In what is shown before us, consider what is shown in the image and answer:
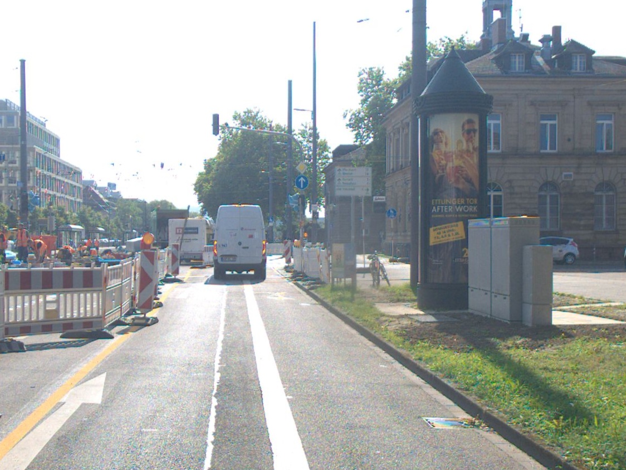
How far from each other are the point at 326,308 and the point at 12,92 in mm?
23236

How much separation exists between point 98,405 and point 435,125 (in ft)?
41.2

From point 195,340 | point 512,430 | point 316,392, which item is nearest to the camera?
point 512,430

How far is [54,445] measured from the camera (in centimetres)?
639

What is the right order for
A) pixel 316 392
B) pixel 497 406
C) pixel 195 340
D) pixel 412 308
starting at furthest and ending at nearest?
1. pixel 412 308
2. pixel 195 340
3. pixel 316 392
4. pixel 497 406

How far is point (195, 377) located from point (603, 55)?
171 ft

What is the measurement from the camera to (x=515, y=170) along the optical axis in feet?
176

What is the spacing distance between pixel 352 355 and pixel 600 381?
4.13 m

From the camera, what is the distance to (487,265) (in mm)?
16194

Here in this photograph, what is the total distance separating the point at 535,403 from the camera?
308 inches

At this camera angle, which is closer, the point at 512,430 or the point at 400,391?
the point at 512,430

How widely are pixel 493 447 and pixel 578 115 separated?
1961 inches

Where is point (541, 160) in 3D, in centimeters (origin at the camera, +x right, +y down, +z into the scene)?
(1334, -417, 5379)

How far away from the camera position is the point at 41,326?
12.8 metres

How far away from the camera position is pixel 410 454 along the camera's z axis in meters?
6.61

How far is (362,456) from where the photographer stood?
21.4ft

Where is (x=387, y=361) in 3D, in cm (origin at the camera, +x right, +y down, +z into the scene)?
(94, 153, 1149)

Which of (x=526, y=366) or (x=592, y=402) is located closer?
(x=592, y=402)

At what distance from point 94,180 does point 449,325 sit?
51099 millimetres

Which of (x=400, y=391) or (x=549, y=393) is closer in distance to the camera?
(x=549, y=393)

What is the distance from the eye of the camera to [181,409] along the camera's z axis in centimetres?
809

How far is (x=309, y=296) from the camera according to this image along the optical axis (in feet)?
78.3

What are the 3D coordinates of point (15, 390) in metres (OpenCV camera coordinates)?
(-2.91, 1.45, 8.63)
